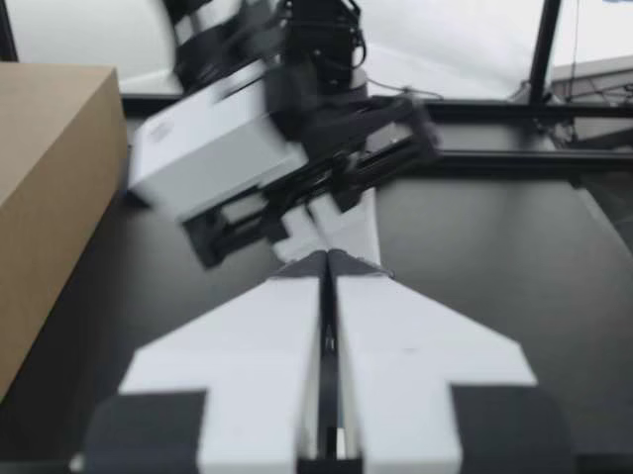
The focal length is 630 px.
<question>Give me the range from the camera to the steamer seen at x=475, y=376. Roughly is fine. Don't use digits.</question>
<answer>not in frame</answer>
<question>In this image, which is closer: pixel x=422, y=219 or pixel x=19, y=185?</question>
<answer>pixel x=19, y=185</answer>
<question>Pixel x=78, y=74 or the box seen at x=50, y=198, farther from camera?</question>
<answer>pixel x=78, y=74</answer>
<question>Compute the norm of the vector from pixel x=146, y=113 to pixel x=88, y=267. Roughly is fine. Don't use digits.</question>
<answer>fourteen inches</answer>
